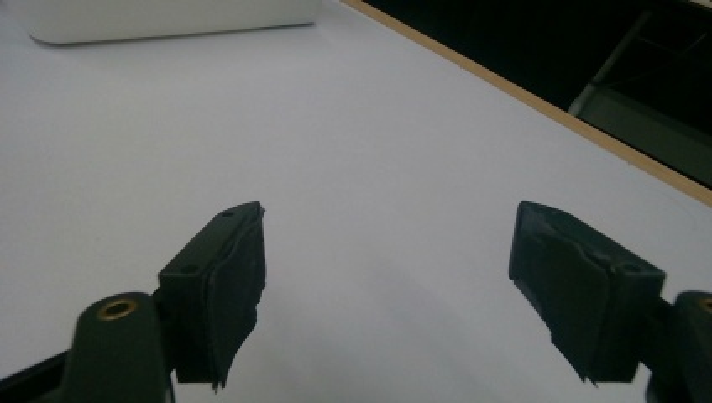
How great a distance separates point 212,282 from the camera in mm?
64

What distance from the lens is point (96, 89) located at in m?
0.240

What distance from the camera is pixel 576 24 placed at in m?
1.463

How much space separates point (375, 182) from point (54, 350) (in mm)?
176

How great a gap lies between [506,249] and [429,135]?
116 mm

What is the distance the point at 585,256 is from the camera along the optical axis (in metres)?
0.073

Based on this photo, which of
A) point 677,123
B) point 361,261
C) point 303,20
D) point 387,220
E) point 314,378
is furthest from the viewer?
point 677,123

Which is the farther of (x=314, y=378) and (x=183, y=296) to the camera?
(x=314, y=378)

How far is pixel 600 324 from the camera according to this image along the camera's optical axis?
0.227 ft

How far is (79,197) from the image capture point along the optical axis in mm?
179

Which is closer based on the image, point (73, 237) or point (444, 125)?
point (73, 237)

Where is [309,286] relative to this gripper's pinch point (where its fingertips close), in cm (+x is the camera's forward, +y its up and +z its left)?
(6.2, -3.4, 3.0)

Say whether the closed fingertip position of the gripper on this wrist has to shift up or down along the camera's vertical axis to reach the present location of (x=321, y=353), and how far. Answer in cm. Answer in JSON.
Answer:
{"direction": "down", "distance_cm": 5.7}

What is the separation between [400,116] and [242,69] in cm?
13.8

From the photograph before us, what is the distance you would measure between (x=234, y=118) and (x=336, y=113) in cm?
7.9

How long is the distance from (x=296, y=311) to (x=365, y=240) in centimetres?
5.7

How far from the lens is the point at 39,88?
229 mm

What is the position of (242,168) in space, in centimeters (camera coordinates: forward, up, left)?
(22.0, 2.0, 6.8)

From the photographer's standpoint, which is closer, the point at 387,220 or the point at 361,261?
the point at 361,261

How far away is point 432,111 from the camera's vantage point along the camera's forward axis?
32.9 cm

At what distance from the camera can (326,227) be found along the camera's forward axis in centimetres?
20.2

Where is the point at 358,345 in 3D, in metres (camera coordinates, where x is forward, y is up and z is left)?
(0.159, -0.063, -0.001)

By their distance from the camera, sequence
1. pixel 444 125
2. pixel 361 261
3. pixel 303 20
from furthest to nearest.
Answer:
pixel 303 20, pixel 444 125, pixel 361 261

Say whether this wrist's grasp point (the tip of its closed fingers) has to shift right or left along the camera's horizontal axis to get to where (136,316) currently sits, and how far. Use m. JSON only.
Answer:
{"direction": "left", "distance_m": 0.044}

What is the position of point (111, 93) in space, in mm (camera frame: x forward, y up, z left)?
(242, 72, 163)

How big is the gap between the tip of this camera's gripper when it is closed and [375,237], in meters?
0.094

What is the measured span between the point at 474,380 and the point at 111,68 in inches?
12.05
